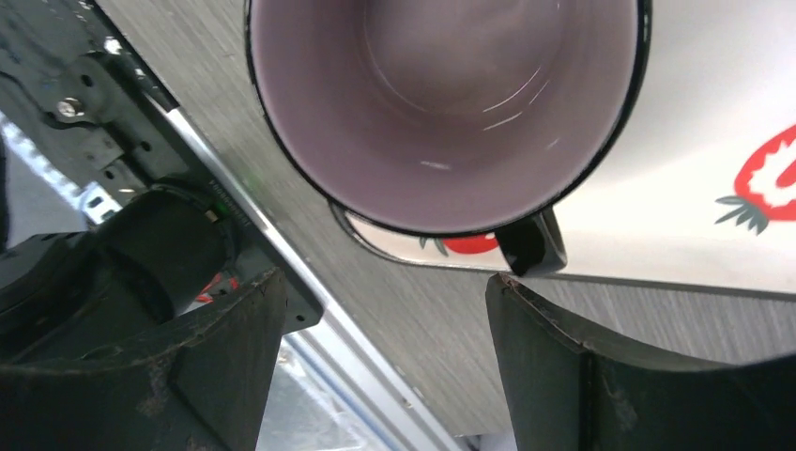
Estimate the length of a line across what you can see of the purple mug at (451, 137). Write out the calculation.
Real size ≈ 8.1 cm
Endpoints: (276, 137), (617, 137)
Size in pixels = 617 - 276 = 341 px
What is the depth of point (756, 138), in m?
0.160
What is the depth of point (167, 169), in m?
0.229
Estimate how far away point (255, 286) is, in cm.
12.2
